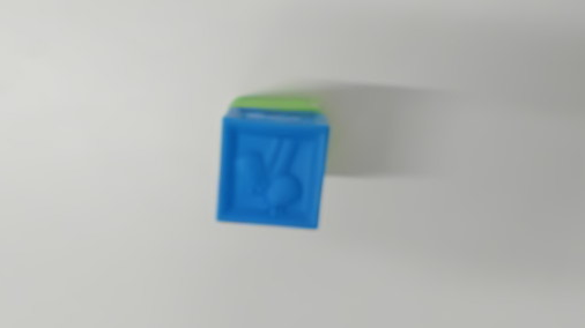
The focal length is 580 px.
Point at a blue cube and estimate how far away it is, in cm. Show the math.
Position in the image: (273, 149)
Endpoints: (221, 162), (324, 170)
Apparent size = √((324 - 221)² + (170 - 162)²) = 103 px
Physical size ≈ 5.2 cm
Depth = focal length × physical size / apparent size = 580 × 5.2 / 103 = 29.3 cm
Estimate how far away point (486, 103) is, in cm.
38.4
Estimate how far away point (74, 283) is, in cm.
42.1
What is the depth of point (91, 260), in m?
0.416
